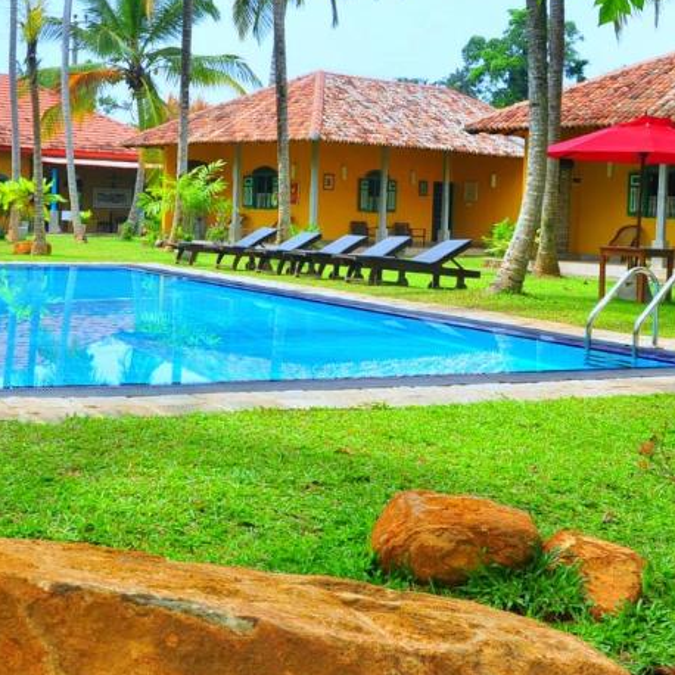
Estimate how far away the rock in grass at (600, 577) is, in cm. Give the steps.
Opposite edges: (560, 530), (623, 610)
Actual span ≈ 29.6 cm
Apparent span = sqrt((623 - 560)^2 + (610 - 530)^2) = 102 px
Focal length ≈ 1130 px
Depth = focal length * actual span / apparent span = 1130 * 29.6 / 102 = 327.9 cm
